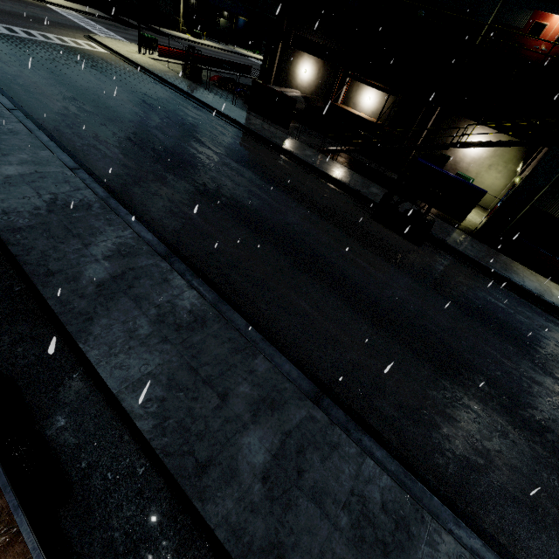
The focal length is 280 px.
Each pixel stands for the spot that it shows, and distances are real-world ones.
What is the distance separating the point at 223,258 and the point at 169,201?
3.33m

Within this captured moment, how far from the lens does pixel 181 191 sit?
409 inches

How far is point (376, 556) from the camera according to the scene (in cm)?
401

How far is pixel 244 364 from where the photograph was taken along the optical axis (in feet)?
18.5

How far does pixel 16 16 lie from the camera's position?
23.7 m

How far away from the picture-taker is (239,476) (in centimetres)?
424

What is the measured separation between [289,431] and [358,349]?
305cm

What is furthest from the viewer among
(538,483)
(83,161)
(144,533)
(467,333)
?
(83,161)

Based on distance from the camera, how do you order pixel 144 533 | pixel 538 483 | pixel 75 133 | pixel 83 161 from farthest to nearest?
pixel 75 133, pixel 83 161, pixel 538 483, pixel 144 533

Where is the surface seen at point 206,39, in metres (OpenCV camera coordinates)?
(-14.90, -48.98, 57.09)

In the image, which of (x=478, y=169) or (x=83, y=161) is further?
(x=478, y=169)

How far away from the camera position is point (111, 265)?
256 inches

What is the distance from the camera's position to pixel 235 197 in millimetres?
11266

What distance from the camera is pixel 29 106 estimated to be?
11906 mm

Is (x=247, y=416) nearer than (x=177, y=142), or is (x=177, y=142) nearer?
(x=247, y=416)

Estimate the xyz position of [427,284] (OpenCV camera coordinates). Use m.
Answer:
(5.63, 0.18, 10.63)

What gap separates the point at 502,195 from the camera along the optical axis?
2016 centimetres

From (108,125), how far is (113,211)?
7.77 meters

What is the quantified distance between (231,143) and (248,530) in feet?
54.4

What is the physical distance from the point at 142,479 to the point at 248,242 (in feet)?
21.9

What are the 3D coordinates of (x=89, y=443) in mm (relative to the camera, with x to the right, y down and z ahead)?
(-2982, 2570, 4387)

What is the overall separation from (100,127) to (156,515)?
47.7 ft

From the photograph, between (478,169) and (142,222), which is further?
(478,169)
